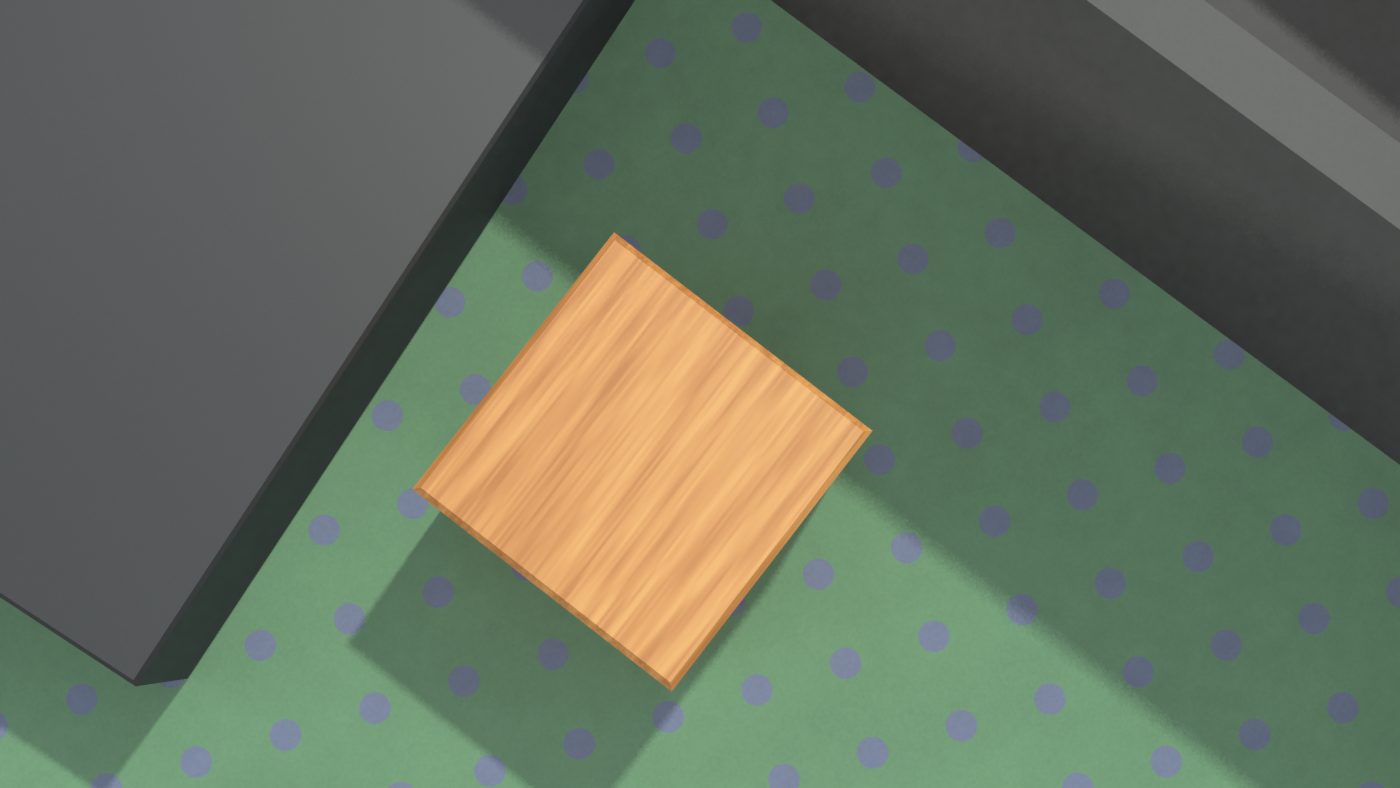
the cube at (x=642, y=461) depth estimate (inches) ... 15.6
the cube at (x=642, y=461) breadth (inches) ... 2.2
